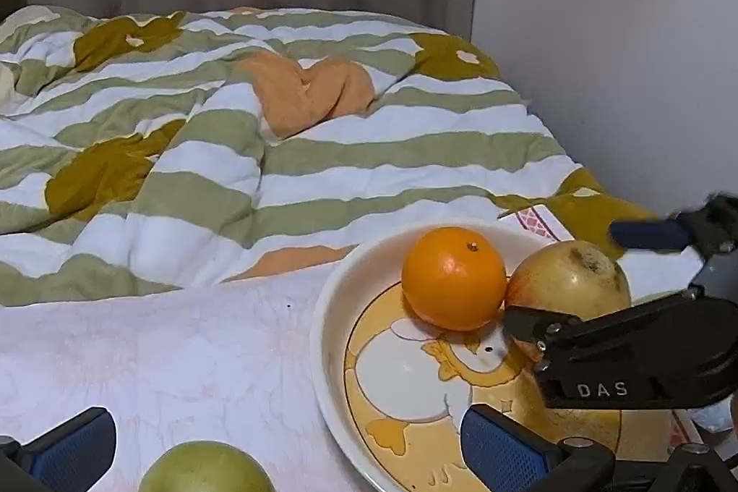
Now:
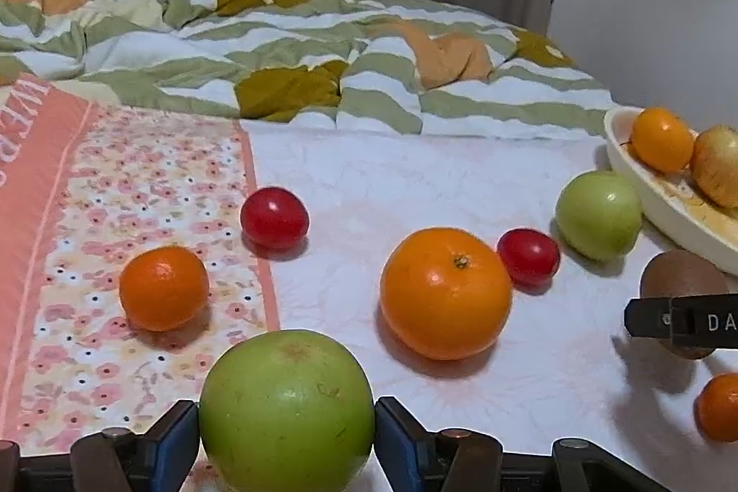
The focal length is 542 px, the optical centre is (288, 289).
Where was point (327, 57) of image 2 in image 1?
[165, 118]
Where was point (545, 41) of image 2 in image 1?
[458, 44]
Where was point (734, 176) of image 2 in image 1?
hidden
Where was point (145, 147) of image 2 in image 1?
out of view
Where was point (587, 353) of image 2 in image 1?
out of view
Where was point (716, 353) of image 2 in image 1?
out of view
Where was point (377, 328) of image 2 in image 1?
out of view
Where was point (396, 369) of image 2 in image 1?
out of view
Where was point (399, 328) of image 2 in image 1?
out of view
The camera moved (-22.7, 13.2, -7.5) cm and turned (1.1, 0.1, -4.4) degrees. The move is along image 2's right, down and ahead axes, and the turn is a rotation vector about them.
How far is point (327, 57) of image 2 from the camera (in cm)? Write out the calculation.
In image 1: (165, 118)
Lens distortion: too large to triangulate
Depth by eye ≈ 83.5 cm
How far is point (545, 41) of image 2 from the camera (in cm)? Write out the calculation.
In image 1: (458, 44)
Lens distortion: too large to triangulate
Depth by eye ≈ 108.9 cm
